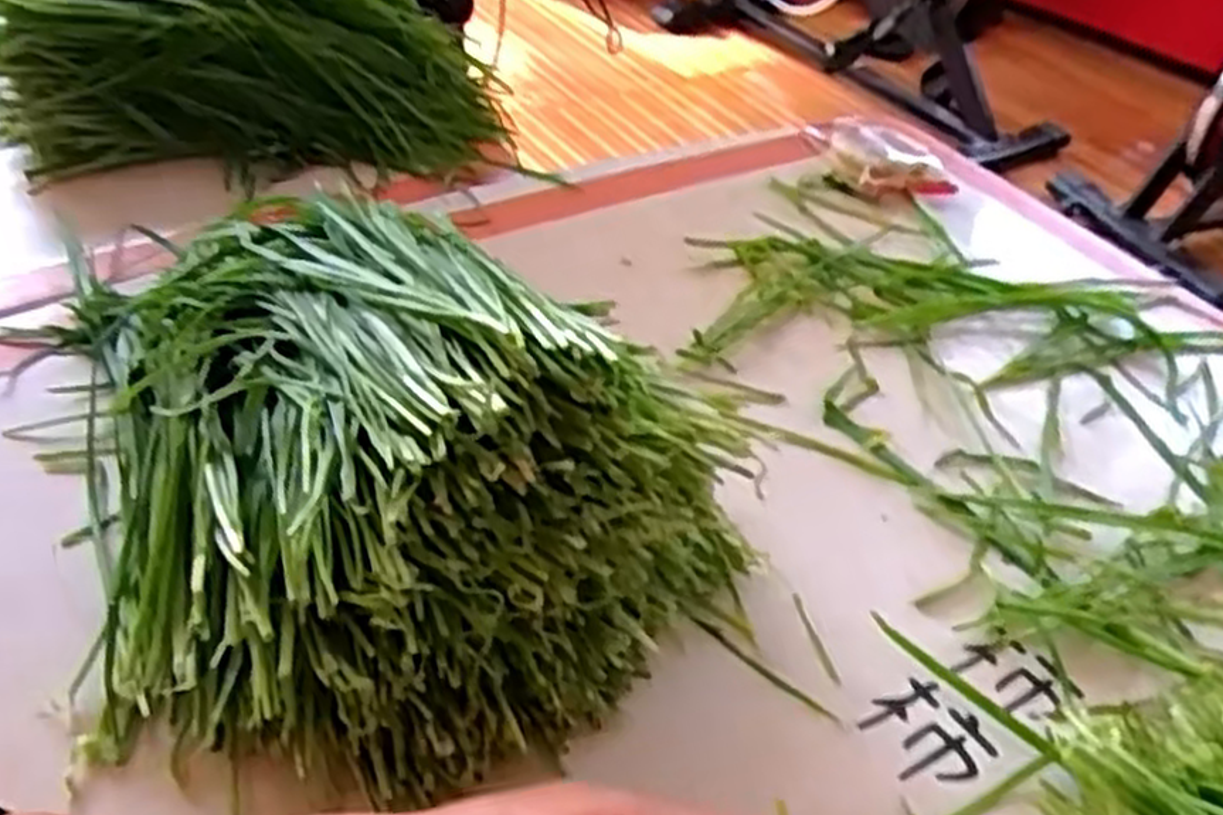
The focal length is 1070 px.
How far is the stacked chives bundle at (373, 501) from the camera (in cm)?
44.3
